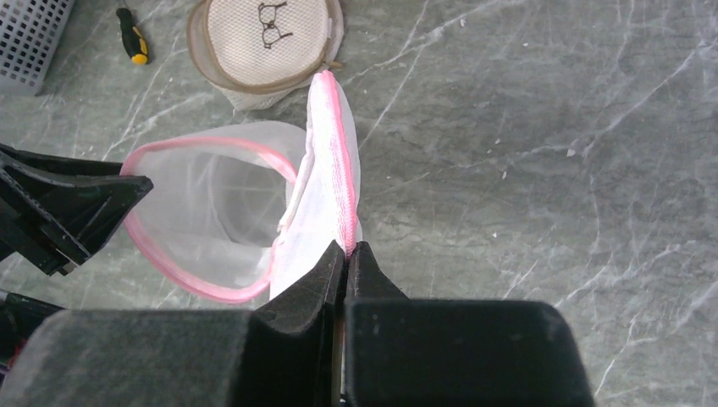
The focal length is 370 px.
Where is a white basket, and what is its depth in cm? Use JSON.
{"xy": [33, 19], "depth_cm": 45.8}
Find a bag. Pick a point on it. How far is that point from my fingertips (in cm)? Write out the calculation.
Where the fingertips would meet: pixel (351, 248), depth ≈ 14.9 cm
Bag: pixel (262, 42), depth ≈ 44.3 cm
Forward = object depth - fingertip depth = 44.3 - 14.9 = 29.4 cm
Right of the fingertips ≈ -11.9 cm
Down from the fingertips ≈ -21.1 cm
Total distance = √(forward² + right² + down²) = √(29.4² + (-11.9)² + (-21.1)²) = 38.1 cm
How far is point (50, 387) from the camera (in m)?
0.03
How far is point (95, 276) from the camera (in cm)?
47.2
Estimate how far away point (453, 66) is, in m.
0.43
